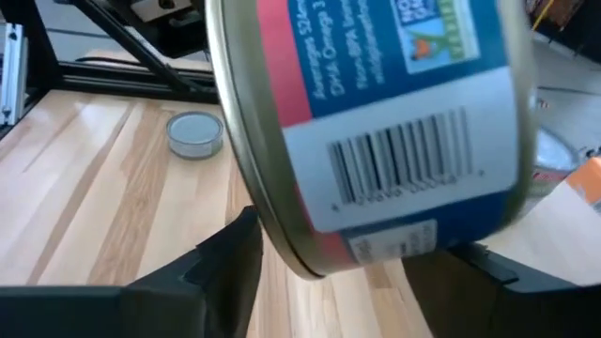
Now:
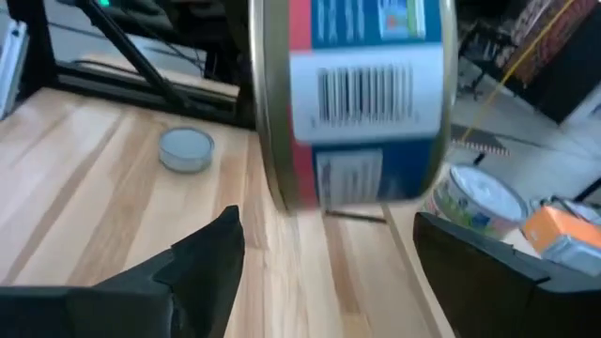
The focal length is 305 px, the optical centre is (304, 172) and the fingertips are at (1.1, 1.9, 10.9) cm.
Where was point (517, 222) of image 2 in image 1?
[565, 172]
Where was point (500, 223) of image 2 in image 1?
[547, 176]
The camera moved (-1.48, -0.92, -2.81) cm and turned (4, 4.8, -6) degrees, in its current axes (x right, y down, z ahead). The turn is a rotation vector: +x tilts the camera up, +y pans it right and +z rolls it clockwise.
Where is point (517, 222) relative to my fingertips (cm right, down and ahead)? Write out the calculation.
In image 1: (565, 172)
Lens distortion: small
Corrected for the turn = (565, 172) rotated by (-4, -4.8, 6) degrees = (522, 217)
Disparity in x = 522 − 517 = 5 px, too small to triangulate
Estimated depth ≈ 28.7 cm
Right of the camera ≈ 20.3 cm
Down from the camera ≈ 4.8 cm
Offset = (right, down, depth) − fingertips = (20.3, 4.8, 28.7) − (1.1, 1.9, 10.9) = (19.2, 2.9, 17.8) cm
Between the fingers? no
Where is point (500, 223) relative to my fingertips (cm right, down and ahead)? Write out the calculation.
In image 1: (547, 176)
Lens distortion: small
Corrected for the turn = (547, 176) rotated by (-4, -4.8, 6) degrees = (506, 219)
Disparity in x = 506 − 500 = 6 px, too small to triangulate
Estimated depth ≈ 28.6 cm
Right of the camera ≈ 18.6 cm
Down from the camera ≈ 4.9 cm
Offset = (right, down, depth) − fingertips = (18.6, 4.9, 28.6) − (1.1, 1.9, 10.9) = (17.5, 3.0, 17.7) cm
Between the fingers? no
